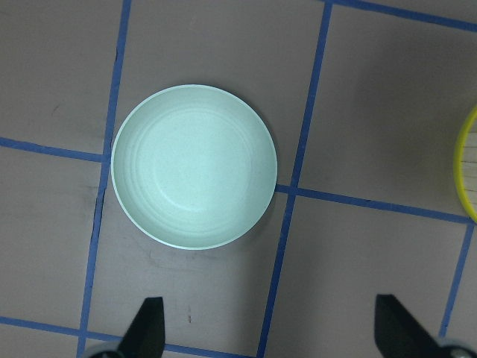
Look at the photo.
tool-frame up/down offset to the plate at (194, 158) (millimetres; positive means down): -55
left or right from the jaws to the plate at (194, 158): left
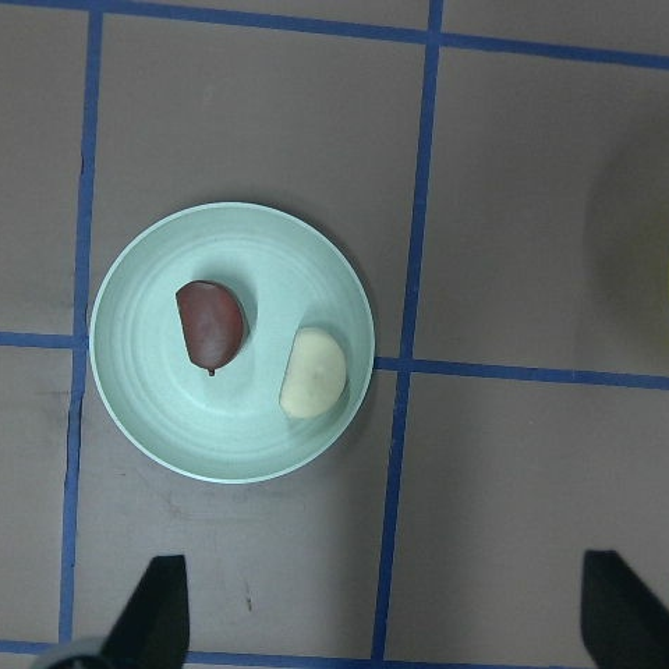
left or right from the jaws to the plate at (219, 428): left
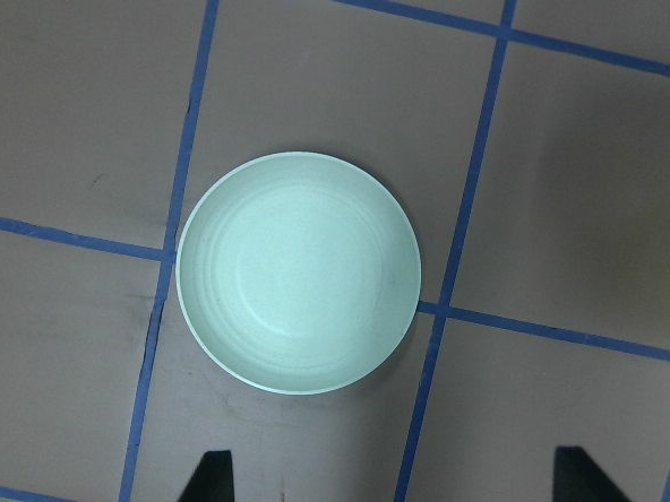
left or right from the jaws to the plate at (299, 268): left
